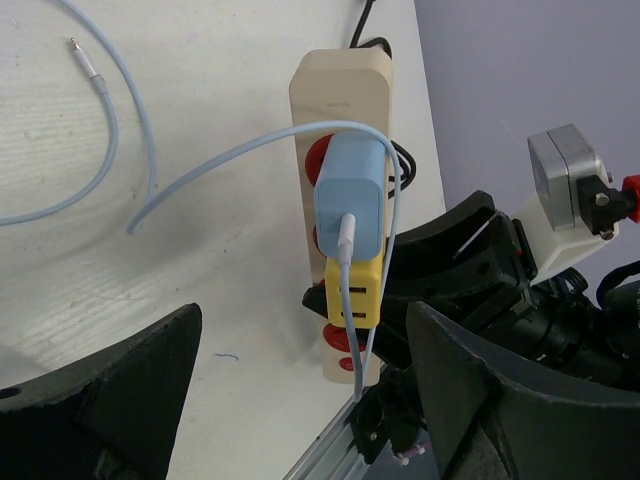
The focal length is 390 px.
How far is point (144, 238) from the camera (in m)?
0.240
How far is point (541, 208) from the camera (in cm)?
21.6
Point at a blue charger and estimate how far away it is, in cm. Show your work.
Pixel: (352, 180)
Edge pixels: (314, 196), (385, 196)
Size in the image = 385 - 314 = 71 px
Actual size ~ 2.8 cm
Depth = focal length * actual size / size in the image = 390 * 2.8 / 71 = 15.4 cm
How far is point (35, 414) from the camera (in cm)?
6.1
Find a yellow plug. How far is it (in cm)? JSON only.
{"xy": [365, 279], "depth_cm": 17.5}
